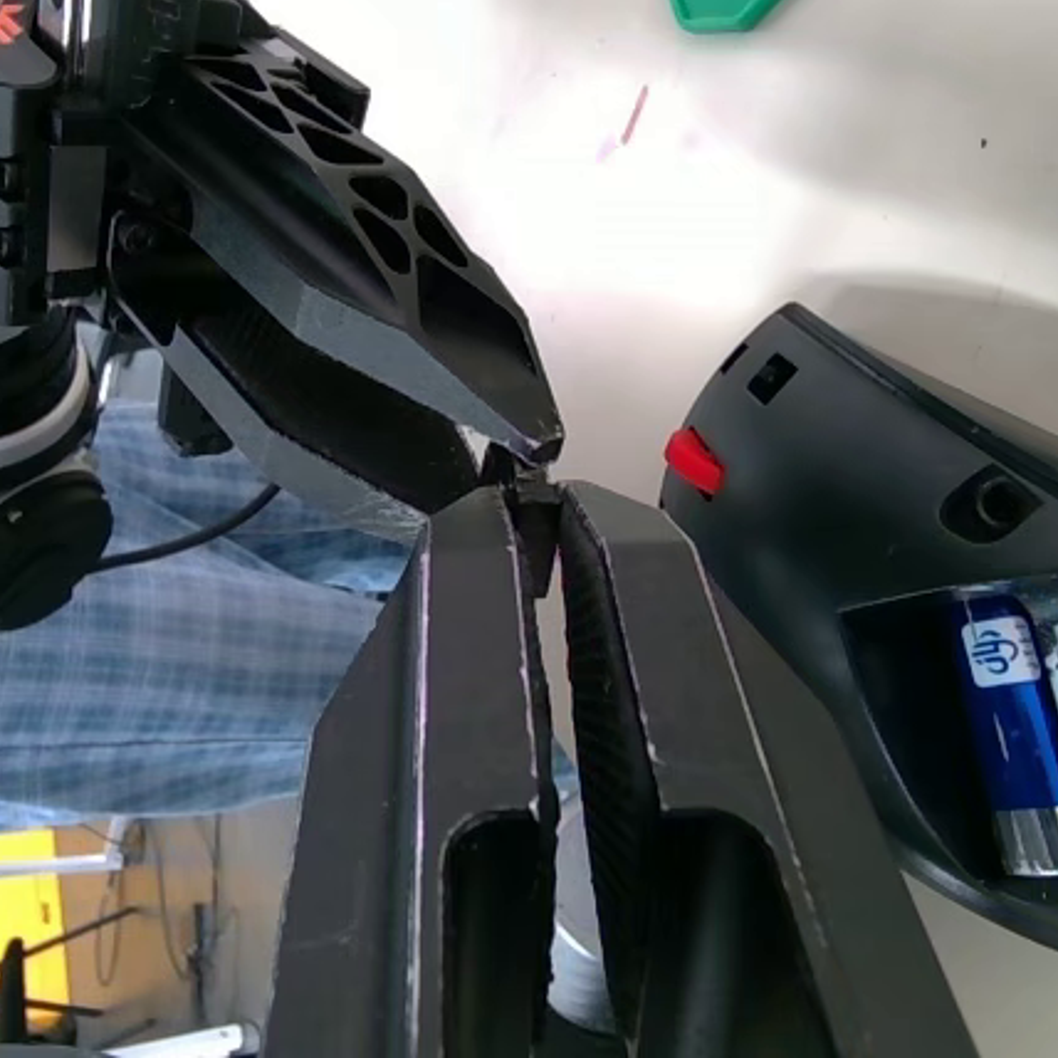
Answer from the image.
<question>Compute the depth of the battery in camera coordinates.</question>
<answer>12.2 centimeters.</answer>
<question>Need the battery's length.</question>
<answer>3.4 centimeters.</answer>
